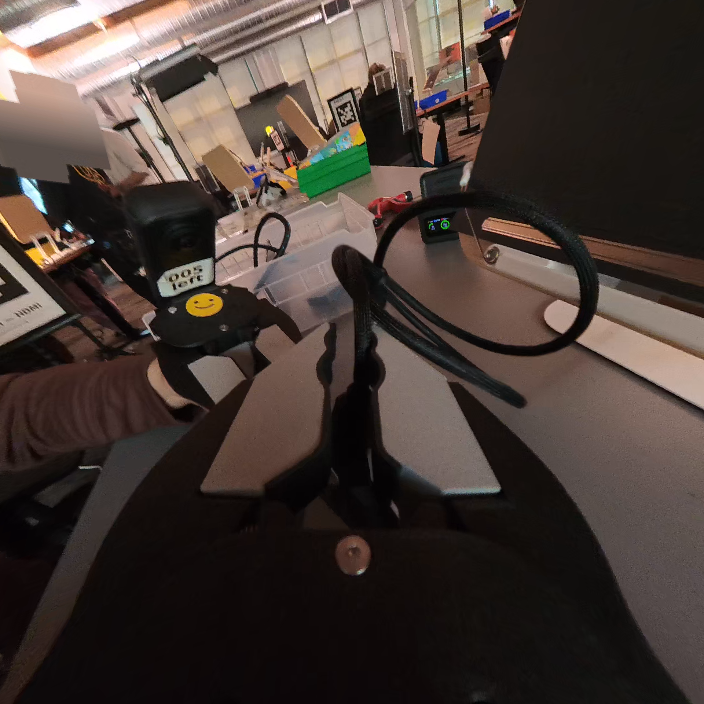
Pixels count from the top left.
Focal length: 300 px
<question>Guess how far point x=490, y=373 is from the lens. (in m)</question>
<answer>0.240 m.</answer>
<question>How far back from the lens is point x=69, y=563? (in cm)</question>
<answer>23.4 cm.</answer>
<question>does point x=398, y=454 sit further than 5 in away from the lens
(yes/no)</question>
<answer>No.</answer>
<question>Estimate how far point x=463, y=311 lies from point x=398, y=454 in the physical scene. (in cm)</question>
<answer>27.3 cm.</answer>
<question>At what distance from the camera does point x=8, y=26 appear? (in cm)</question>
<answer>287.4 cm.</answer>
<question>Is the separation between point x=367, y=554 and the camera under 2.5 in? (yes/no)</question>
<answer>Yes.</answer>
